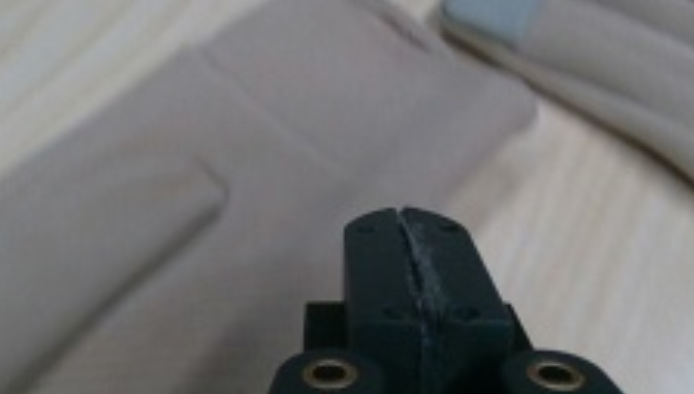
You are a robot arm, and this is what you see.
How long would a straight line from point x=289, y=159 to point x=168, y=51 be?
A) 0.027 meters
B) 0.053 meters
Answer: B
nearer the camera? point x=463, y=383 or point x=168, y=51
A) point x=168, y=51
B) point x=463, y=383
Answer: B
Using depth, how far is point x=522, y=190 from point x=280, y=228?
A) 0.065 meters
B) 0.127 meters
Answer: A
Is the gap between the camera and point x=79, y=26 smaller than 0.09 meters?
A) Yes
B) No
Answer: B
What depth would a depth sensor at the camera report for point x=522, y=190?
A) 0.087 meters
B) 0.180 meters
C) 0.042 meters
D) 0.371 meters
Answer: B
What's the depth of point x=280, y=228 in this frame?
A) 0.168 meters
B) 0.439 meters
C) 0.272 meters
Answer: A
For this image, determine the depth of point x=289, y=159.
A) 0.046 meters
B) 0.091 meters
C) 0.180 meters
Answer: C
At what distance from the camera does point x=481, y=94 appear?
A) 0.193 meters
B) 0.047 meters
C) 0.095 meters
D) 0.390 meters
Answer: A
